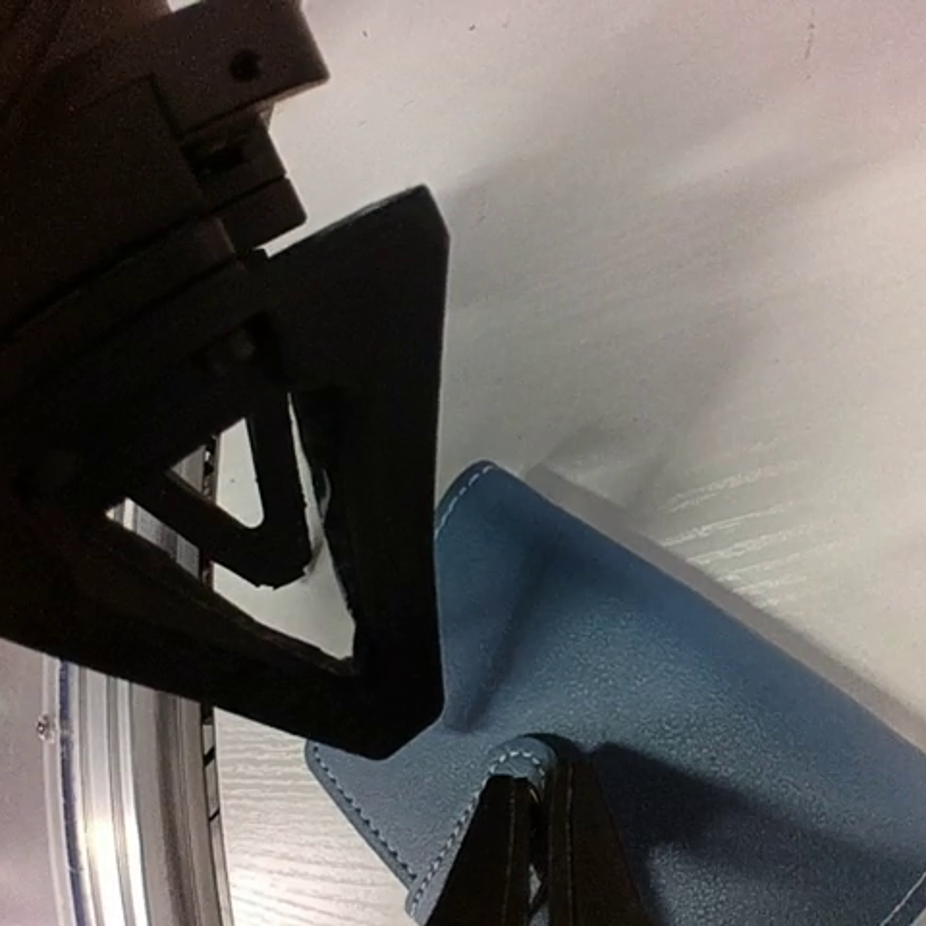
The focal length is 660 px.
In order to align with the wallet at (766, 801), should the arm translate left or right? right
